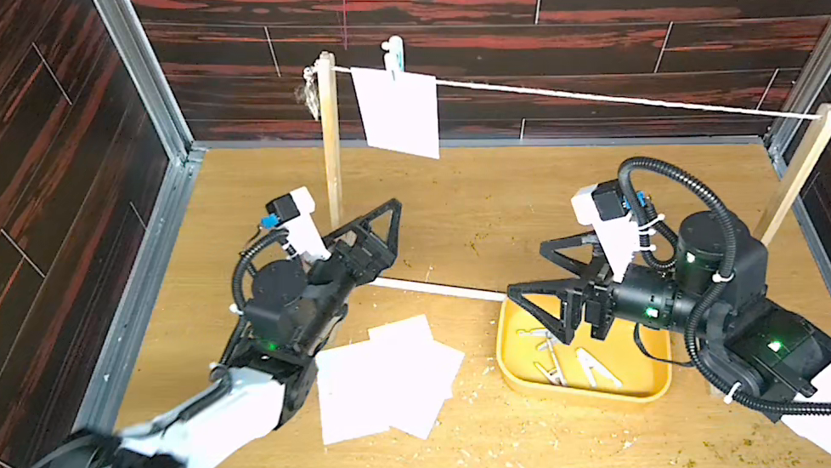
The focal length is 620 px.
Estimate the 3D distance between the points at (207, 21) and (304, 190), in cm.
46.7
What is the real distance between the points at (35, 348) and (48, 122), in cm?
31.2
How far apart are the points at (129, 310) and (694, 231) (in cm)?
92.0
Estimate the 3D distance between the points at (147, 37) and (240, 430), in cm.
77.2
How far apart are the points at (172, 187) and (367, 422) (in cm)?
63.9
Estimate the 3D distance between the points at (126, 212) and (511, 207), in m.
0.68
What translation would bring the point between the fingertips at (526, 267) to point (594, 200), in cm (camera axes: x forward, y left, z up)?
-8.5, -5.4, 7.2
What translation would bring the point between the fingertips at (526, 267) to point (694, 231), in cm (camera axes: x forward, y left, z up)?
-13.2, -13.0, 4.5
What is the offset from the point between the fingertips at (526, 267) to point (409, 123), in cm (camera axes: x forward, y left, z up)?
5.0, 12.9, 16.2
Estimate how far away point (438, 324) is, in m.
0.98
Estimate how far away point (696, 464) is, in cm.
84.7
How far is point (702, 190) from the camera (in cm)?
45.2
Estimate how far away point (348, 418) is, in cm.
88.2
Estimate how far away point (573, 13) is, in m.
1.02
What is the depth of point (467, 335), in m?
0.97
